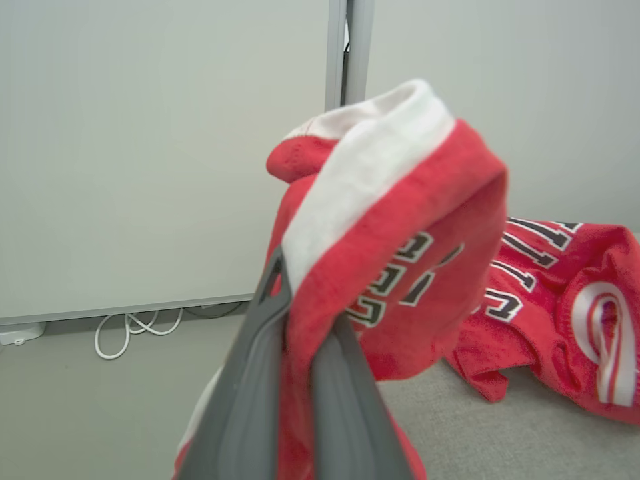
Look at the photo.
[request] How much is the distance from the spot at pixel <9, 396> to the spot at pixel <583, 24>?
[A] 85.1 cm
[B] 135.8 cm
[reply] [B] 135.8 cm
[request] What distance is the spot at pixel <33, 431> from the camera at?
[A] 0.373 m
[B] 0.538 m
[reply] [B] 0.538 m
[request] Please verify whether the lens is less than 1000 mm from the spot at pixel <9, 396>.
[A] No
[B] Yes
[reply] [B] Yes
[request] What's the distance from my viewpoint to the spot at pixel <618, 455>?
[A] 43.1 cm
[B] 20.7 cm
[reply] [B] 20.7 cm
